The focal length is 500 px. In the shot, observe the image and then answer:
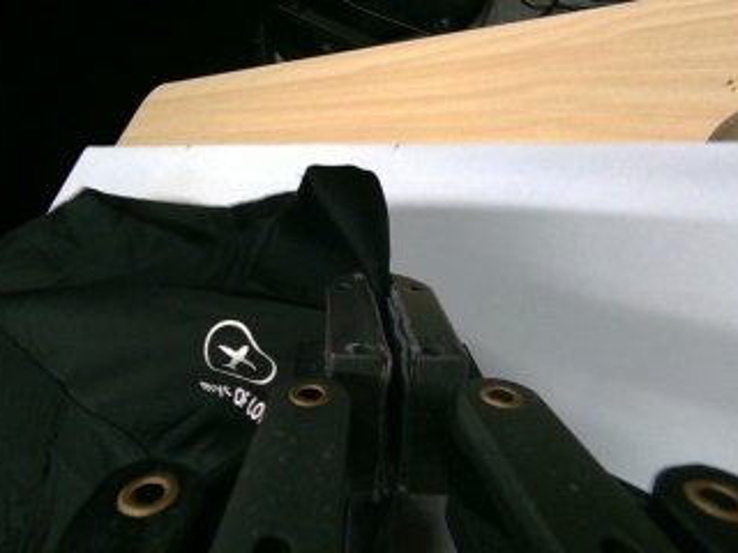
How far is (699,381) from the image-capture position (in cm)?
14.8

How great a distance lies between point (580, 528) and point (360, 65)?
1.107 ft

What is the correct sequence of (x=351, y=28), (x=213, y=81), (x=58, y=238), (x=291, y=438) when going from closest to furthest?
(x=291, y=438) < (x=58, y=238) < (x=213, y=81) < (x=351, y=28)

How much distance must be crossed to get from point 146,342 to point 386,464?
0.582ft

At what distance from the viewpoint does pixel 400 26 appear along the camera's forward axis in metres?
1.327

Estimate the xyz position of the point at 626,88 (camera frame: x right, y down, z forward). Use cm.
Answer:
(11.1, -8.2, 22.8)

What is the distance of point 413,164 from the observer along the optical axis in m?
0.245

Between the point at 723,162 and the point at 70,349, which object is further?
the point at 70,349

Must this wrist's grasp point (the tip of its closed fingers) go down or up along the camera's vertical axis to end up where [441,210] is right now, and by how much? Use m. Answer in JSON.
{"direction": "up", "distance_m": 0.035}

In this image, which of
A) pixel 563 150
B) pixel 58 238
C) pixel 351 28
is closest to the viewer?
pixel 563 150

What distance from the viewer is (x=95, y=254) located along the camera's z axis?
274mm

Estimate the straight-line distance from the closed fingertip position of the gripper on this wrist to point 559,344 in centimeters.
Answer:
8.8

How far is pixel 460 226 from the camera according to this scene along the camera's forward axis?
0.214 m

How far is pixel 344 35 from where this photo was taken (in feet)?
4.256

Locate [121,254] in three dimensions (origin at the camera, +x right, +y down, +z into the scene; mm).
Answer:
(-139, -12, 268)

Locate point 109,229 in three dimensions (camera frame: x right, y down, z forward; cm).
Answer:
(-15.0, -2.7, 27.8)

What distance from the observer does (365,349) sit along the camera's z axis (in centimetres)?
8.5

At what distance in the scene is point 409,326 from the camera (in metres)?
0.092

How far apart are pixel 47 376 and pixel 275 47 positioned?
124.9 cm

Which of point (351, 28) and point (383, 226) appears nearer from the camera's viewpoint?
point (383, 226)

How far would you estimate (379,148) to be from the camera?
262mm

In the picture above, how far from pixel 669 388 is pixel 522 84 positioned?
6.69 inches

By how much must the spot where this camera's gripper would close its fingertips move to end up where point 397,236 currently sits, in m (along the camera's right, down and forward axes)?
(0.014, -0.025, 0.117)

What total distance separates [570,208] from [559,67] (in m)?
0.100

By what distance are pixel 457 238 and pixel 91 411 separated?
0.186 metres

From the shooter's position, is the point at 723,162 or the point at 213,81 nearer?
the point at 723,162

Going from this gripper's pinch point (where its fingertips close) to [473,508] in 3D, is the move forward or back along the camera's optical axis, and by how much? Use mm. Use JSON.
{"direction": "back", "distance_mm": 41}
